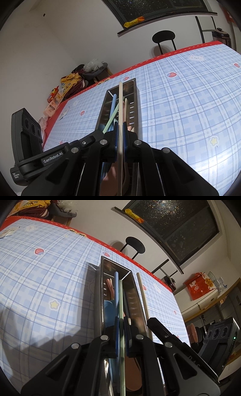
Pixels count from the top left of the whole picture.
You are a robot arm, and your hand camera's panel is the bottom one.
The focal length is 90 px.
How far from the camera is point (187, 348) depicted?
0.234 feet

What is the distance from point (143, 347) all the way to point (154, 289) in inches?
14.47

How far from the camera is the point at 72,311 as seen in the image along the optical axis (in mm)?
137

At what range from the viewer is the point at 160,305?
0.359 m

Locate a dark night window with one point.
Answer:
(180, 219)

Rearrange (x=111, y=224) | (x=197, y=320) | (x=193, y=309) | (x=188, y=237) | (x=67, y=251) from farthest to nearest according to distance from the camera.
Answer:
(x=197, y=320) > (x=193, y=309) > (x=188, y=237) > (x=111, y=224) > (x=67, y=251)

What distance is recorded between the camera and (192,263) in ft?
4.188

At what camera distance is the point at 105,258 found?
0.678 ft

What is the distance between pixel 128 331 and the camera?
90mm

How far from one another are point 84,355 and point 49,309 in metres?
0.095

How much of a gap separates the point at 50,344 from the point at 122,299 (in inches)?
7.17

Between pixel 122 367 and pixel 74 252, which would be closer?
pixel 122 367

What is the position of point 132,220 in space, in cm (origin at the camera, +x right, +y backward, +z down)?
(13.5, -77.5, -84.9)

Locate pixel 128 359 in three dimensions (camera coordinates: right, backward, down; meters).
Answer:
(0.014, -0.127, 0.103)

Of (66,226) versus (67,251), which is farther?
(66,226)

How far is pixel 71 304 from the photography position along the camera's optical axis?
14.1cm

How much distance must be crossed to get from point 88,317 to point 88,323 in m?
0.011

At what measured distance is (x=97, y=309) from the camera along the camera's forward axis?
0.489 feet
